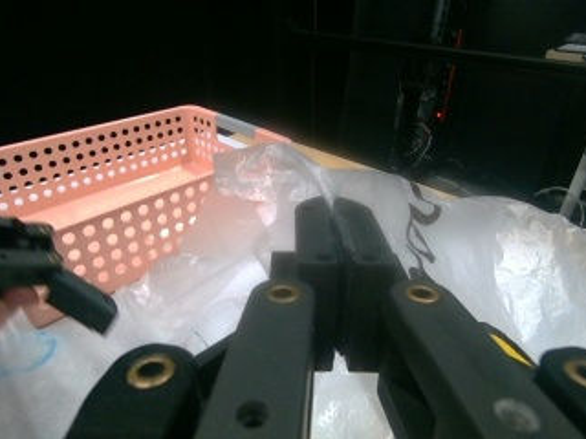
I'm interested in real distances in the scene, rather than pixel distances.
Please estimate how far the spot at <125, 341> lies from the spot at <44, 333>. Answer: 0.065 m
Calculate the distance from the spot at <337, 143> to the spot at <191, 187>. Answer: 1.373 m
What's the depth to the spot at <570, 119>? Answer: 1.400 m
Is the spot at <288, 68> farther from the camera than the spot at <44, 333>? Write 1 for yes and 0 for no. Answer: 1
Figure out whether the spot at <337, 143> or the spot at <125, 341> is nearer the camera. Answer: The spot at <125, 341>
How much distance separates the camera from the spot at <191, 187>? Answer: 0.353 m
